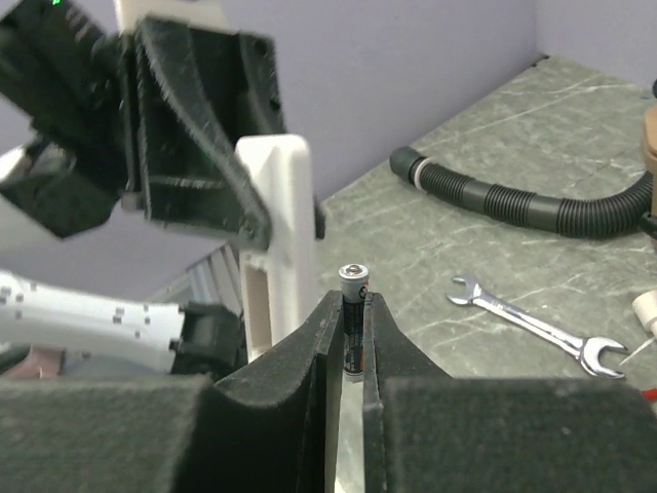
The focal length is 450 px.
which one is more distant the spot at (x=73, y=362) or the spot at (x=406, y=275) the spot at (x=73, y=362)
does the camera sit more than 32 cm from the spot at (x=303, y=46)
True or false? true
Give the depth of the spot at (x=13, y=92) relative to the camera. Use cm. ~26.4 cm
Give the depth of the spot at (x=72, y=204) relative to the camera. Use cm. ~33.2 cm
distance the spot at (x=72, y=204) and the spot at (x=176, y=222)
Use cm. ~14.6 cm
